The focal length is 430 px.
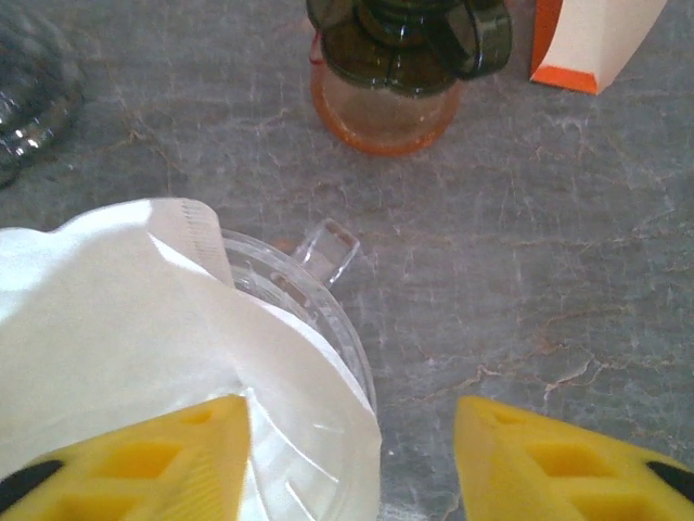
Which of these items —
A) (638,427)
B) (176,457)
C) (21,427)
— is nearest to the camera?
(176,457)

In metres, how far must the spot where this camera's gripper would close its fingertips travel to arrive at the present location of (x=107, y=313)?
0.079

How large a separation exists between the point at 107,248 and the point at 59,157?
24.2cm

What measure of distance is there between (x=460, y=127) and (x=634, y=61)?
14.8 centimetres

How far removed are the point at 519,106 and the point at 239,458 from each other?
30.9 centimetres

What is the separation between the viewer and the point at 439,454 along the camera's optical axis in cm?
27.6

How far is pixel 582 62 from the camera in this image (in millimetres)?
290

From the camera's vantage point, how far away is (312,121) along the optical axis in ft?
0.993

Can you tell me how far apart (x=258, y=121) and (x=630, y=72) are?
0.925 feet

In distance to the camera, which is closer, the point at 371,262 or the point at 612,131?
the point at 371,262

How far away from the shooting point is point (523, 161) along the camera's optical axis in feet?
1.001

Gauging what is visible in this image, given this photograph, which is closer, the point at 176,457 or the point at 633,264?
the point at 176,457

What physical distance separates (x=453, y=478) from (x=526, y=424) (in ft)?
0.760

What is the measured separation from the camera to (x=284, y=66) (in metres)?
0.307

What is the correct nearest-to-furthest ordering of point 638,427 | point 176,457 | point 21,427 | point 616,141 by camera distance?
1. point 176,457
2. point 21,427
3. point 638,427
4. point 616,141

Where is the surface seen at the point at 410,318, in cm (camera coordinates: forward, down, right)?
(28.7, 4.2, 4.0)

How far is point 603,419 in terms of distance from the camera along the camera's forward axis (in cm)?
28.3

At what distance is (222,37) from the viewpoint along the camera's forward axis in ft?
1.013

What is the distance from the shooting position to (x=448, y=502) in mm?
272

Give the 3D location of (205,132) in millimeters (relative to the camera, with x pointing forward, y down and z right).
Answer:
(298, -88, -103)

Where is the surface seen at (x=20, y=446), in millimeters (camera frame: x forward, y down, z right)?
(114, 51, -90)

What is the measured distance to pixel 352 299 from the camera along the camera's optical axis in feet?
0.942

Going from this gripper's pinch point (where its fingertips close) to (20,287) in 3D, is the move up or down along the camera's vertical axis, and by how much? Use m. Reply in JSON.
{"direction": "up", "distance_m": 0.028}

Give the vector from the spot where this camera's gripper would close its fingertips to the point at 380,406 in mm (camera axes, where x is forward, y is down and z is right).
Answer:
(185, 63, 19)

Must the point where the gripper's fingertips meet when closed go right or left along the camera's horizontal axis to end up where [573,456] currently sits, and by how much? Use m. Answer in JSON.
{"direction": "right", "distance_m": 0.037}

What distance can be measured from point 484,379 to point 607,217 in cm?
14.7

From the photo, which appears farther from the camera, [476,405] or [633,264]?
[633,264]
